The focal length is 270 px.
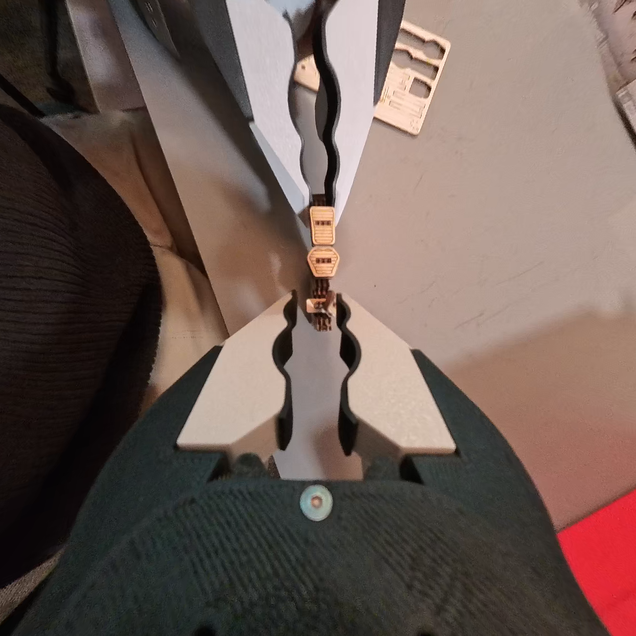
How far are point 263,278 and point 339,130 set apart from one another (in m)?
0.101

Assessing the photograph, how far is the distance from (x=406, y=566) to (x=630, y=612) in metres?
0.208

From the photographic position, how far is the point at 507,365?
0.207m

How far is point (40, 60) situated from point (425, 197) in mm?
1437

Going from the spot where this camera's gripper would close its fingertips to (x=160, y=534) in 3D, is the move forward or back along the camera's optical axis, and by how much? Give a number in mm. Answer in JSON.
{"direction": "back", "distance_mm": 107}

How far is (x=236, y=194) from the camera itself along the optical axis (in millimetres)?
197

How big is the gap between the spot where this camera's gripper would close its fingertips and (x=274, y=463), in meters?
0.126

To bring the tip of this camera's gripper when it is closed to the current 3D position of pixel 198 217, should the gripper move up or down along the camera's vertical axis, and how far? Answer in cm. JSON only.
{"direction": "up", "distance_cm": 5.8}

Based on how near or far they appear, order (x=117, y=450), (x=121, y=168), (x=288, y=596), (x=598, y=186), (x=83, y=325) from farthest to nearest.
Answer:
1. (x=121, y=168)
2. (x=598, y=186)
3. (x=83, y=325)
4. (x=117, y=450)
5. (x=288, y=596)

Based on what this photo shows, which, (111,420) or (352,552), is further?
(111,420)

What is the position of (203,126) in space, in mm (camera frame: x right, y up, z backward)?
(-85, 142, -199)

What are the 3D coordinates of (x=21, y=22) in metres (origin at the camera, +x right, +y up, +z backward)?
(-0.991, 0.987, -0.892)

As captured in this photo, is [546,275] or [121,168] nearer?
[546,275]

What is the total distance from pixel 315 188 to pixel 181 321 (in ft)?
0.571

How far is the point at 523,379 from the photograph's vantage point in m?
0.207

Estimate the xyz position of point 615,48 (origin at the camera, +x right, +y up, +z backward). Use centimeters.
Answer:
(26.5, 24.0, -23.7)

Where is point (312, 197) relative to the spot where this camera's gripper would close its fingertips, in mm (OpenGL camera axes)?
(-3, 56, -4)

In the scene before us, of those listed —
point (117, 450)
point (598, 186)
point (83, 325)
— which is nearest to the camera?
point (117, 450)

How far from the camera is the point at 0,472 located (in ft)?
0.476

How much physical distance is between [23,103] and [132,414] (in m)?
1.071

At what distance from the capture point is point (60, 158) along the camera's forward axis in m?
0.220

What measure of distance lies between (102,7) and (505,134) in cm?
88.2

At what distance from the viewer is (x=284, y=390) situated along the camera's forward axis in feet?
0.254

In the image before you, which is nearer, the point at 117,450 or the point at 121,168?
the point at 117,450

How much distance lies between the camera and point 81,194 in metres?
0.217

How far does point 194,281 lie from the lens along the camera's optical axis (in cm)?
26.9

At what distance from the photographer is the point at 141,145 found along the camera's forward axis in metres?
0.276
